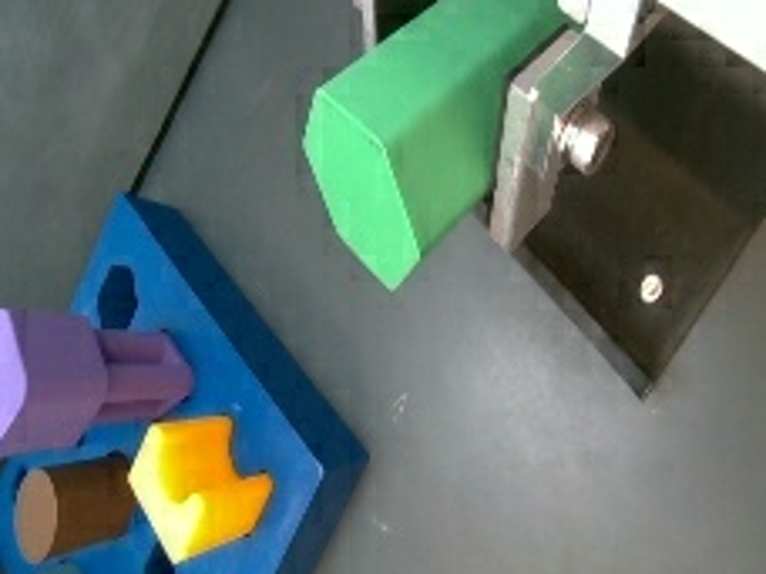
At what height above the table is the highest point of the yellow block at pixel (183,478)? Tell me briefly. It reaches 10.1 cm.
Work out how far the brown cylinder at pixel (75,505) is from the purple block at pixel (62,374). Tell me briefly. 9.1 cm or so.
